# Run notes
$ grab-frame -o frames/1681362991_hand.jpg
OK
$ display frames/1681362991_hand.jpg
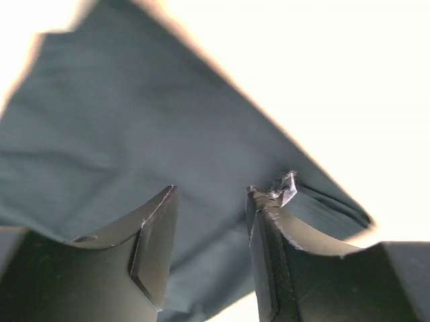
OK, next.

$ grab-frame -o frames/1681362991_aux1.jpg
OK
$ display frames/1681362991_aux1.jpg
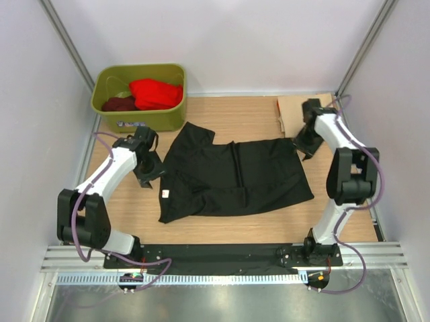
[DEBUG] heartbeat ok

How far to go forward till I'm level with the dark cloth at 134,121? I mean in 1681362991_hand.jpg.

Around 65 millimeters

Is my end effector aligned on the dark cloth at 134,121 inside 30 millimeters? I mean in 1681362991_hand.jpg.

Nope

